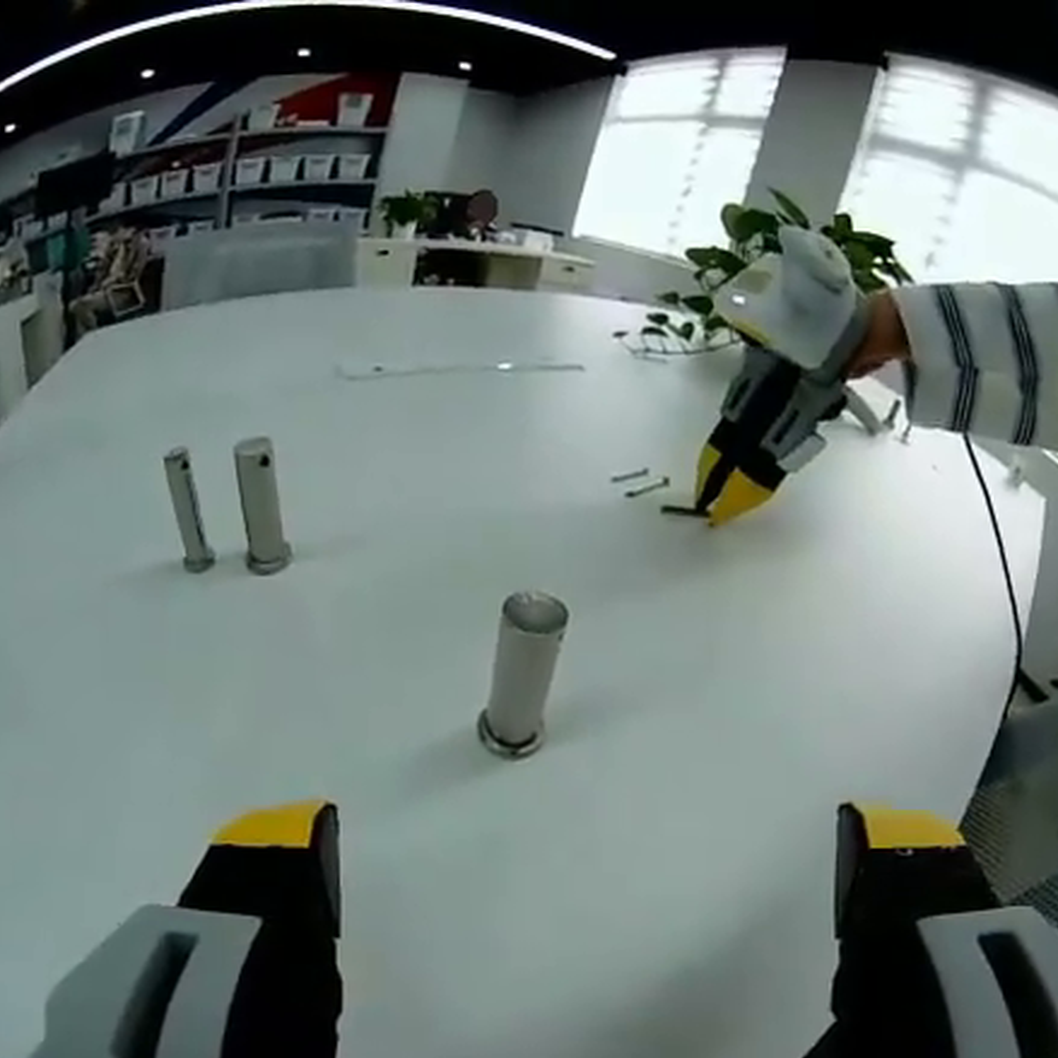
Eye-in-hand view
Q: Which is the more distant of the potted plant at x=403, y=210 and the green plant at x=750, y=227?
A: potted plant
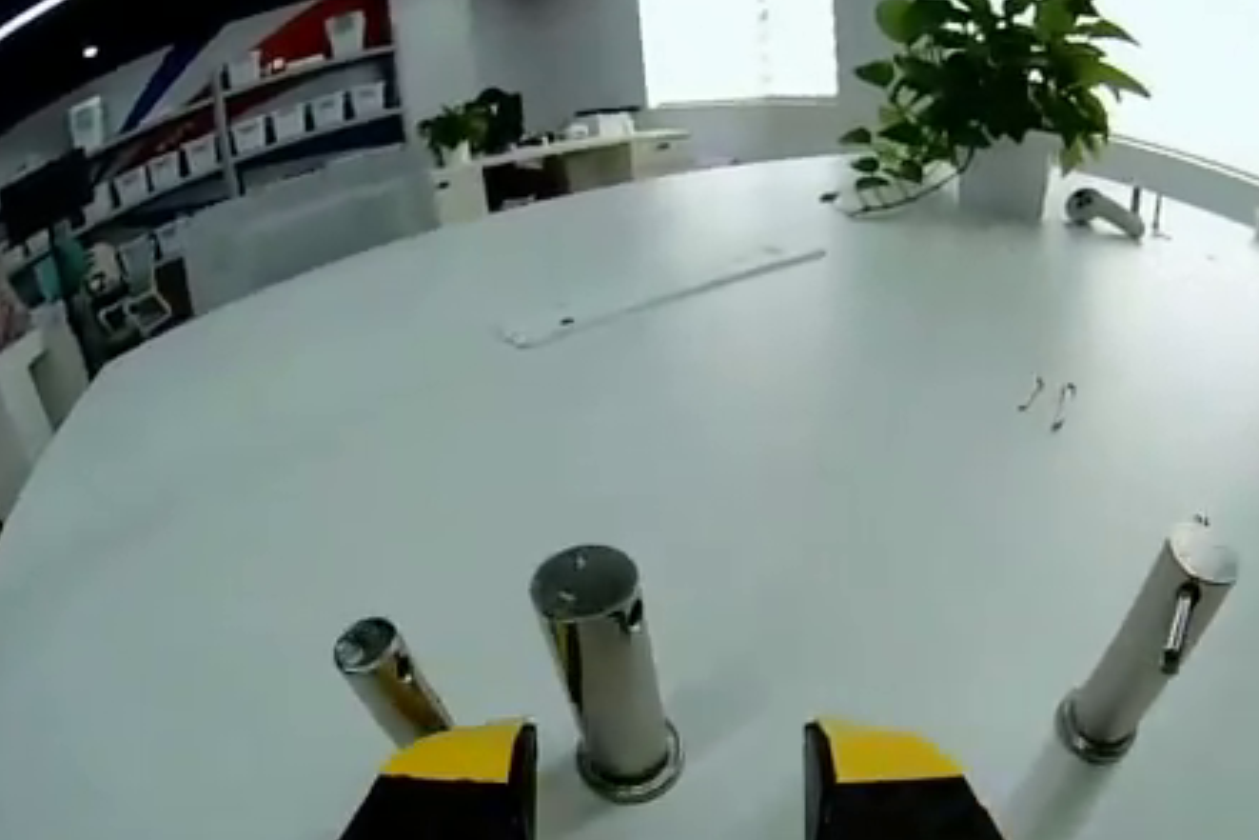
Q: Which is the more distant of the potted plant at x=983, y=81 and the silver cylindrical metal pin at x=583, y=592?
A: potted plant
